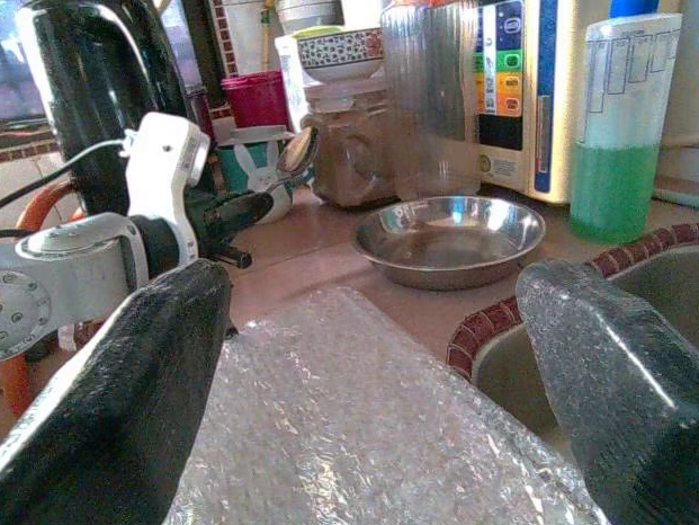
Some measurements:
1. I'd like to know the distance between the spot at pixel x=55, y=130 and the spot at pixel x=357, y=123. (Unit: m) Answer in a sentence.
A string stretched from the spot at pixel x=55, y=130 to the spot at pixel x=357, y=123 would measure 0.308 m.
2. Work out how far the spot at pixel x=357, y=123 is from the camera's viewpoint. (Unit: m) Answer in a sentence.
The scene depth at the spot at pixel x=357, y=123 is 0.487 m.
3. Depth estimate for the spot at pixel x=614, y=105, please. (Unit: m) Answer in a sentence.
By my estimate, the spot at pixel x=614, y=105 is 0.334 m from the camera.
